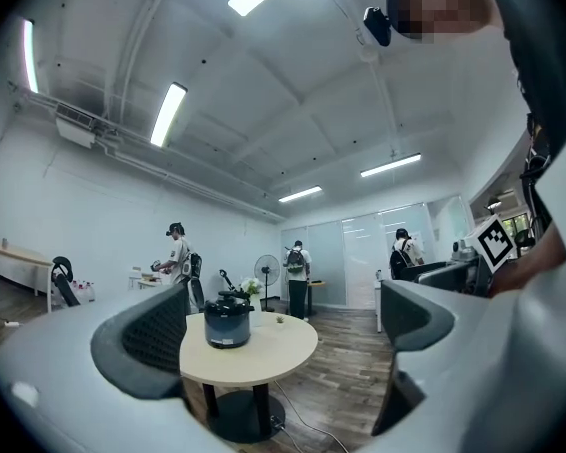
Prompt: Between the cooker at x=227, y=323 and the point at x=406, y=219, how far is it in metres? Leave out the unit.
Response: 4.14

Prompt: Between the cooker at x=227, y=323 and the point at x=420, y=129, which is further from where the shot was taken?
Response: point at x=420, y=129

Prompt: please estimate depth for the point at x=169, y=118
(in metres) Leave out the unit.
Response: 1.42

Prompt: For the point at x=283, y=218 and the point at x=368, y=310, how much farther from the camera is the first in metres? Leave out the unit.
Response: 2.09

